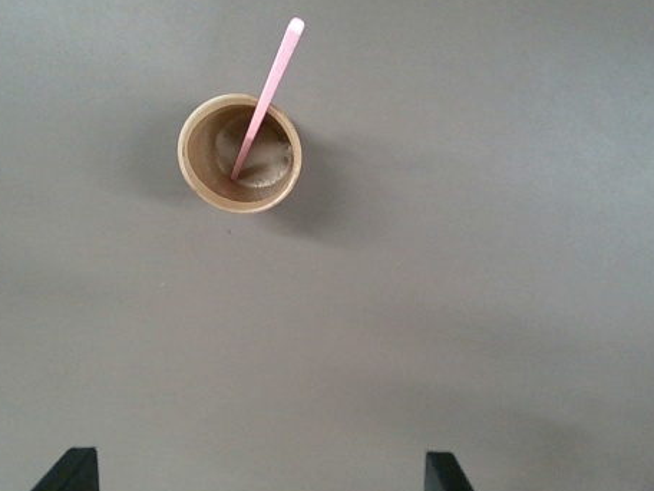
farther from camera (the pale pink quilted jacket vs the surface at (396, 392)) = can't see any pale pink quilted jacket
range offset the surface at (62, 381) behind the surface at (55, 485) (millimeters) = 412
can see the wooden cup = Y
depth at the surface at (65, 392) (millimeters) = 538
